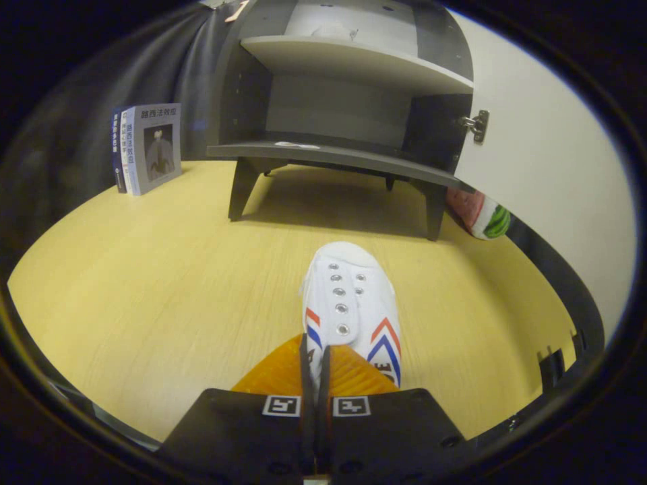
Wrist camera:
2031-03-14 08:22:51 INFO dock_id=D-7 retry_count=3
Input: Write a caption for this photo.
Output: A gripper holds a white sneaker in front of a small open cabinet on a yellow wood-look surface.
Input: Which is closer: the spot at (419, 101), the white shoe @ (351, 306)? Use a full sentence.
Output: The spot at (419, 101) and the white shoe @ (351, 306) differ in depth, and the closer of them is the white shoe @ (351, 306).
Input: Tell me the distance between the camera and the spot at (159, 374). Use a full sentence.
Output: From the lens, the spot at (159, 374) is about 10.4 cm away.
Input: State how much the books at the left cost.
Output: I can't tell what the books cost from this photo.
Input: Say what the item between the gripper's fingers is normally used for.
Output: Wearing on a foot
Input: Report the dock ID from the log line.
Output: The dock ID is D-7.
